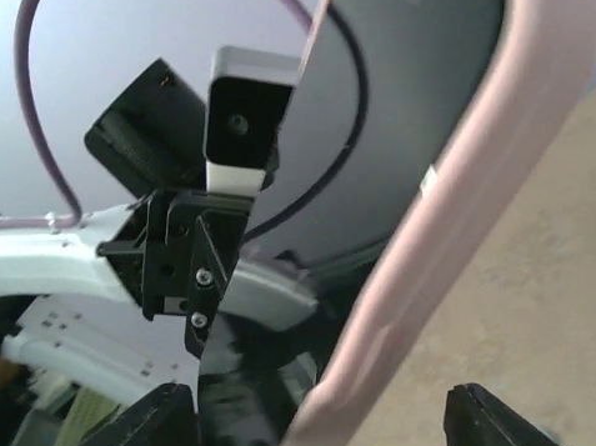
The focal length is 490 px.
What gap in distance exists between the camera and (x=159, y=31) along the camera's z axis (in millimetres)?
654

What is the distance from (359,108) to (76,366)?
1.570ft

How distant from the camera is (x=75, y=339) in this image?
476 mm

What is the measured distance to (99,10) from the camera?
63.8 centimetres

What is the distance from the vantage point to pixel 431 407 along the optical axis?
0.486 m

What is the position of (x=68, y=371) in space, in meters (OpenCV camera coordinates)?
(-0.222, 0.144, 0.475)

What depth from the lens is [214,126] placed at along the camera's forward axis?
191 millimetres

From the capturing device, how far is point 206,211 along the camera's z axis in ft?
0.656

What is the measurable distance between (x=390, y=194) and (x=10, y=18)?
2.392 ft

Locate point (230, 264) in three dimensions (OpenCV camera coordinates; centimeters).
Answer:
(-2.5, 1.5, 18.2)

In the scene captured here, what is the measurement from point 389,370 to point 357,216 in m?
0.023

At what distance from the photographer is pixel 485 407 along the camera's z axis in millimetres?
79

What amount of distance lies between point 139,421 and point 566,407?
417 millimetres

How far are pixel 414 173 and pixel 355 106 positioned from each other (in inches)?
0.89

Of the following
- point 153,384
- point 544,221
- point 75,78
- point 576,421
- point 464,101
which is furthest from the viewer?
point 75,78

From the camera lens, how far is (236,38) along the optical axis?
662 mm

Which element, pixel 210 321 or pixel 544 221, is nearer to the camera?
pixel 210 321

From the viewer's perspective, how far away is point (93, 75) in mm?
673

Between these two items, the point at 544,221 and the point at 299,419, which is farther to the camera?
the point at 544,221

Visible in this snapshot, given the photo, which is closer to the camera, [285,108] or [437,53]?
[437,53]

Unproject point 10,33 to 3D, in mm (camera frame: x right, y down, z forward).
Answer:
(-368, -243, 644)

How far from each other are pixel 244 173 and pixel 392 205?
0.151m

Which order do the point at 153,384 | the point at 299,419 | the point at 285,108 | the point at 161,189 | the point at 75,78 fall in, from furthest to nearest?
the point at 75,78 > the point at 153,384 > the point at 161,189 > the point at 285,108 > the point at 299,419
